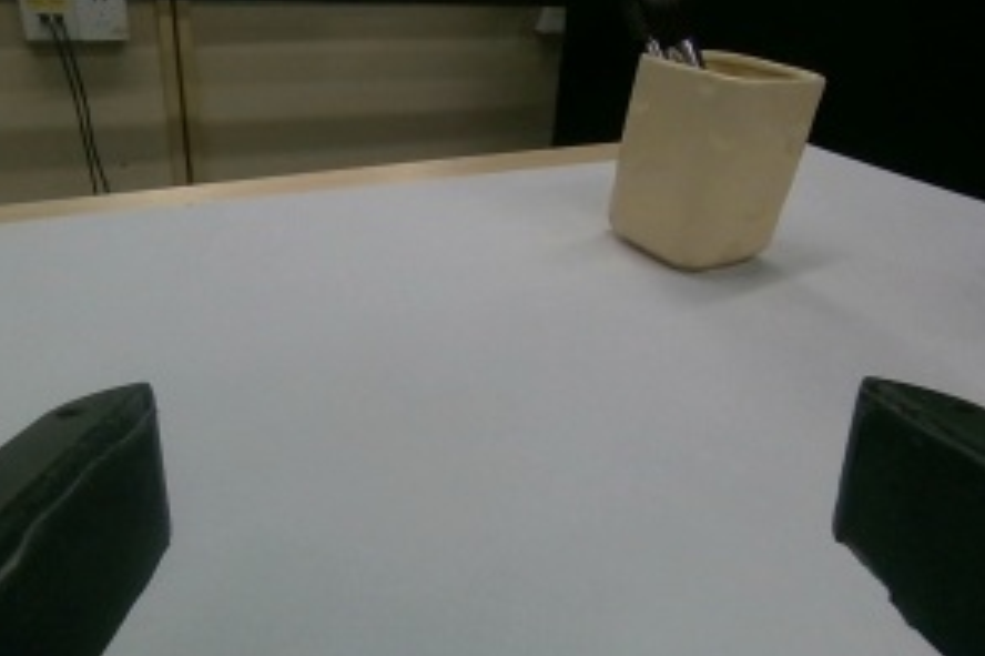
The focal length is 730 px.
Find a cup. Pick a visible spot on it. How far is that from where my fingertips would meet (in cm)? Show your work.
Where the fingertips would meet: at (491, 412), depth ≈ 11.4 cm
Cup: at (713, 161), depth ≈ 38.2 cm
Ahead = object depth − fingertip depth = 38.2 − 11.4 = 26.8 cm
Right of the fingertips ≈ 14.1 cm
Down from the fingertips ≈ -11.5 cm
Straight-line distance = √(ahead² + right² + down²) = √(26.8² + 14.1² + (-11.5)²) = 32.4 cm
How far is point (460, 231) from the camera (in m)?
0.447
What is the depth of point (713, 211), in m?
0.397
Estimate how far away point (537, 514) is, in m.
0.242
